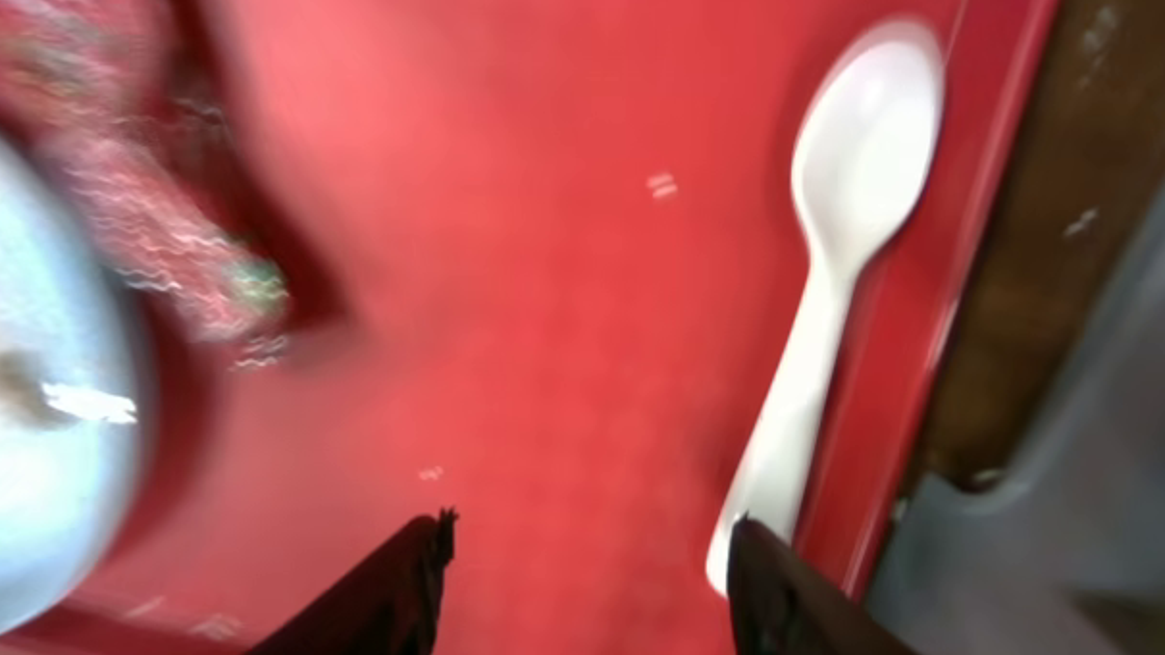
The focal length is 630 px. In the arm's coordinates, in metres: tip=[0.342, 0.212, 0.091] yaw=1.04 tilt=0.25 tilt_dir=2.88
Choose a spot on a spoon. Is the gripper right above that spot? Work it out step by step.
Spoon: at (842, 226)
Where the gripper would land: (608, 375)
Error right in the picture: about 0.061 m
Error up in the picture: about 0.045 m
Picture right, in the arm's axes = (cos(yaw), sin(yaw)) = (cos(1.04), sin(1.04)) = (0.506, 0.862)
Picture up, in the arm's axes = (-sin(yaw), cos(yaw)) = (-0.862, 0.506)
Move = error right * picture right + error up * picture up = 0.061 * (0.506, 0.862) + 0.045 * (-0.862, 0.506) = (-0.008, 0.075) m
Target = tip + move = (0.342, 0.212) + (-0.008, 0.075) = (0.334, 0.287) m
Distance to move = sqrt((-0.008)^2 + 0.075^2) = 0.075 m
Lined up (within 0.02 m)? 0.075 >= 0.02, so no
